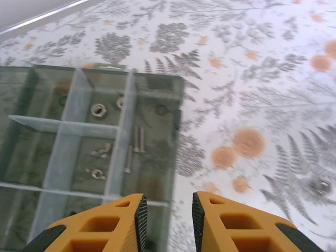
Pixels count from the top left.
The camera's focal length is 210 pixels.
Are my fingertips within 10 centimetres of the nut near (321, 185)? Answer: no
